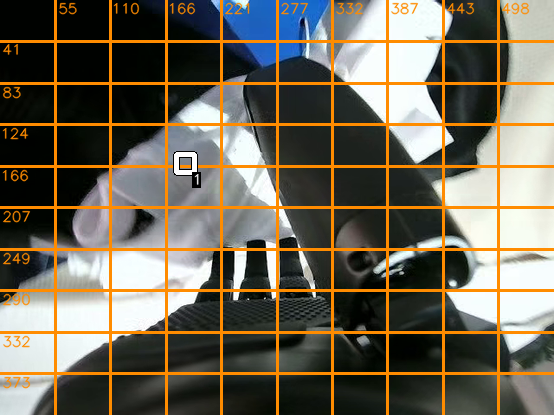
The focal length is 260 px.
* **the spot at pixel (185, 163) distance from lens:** 6 inches
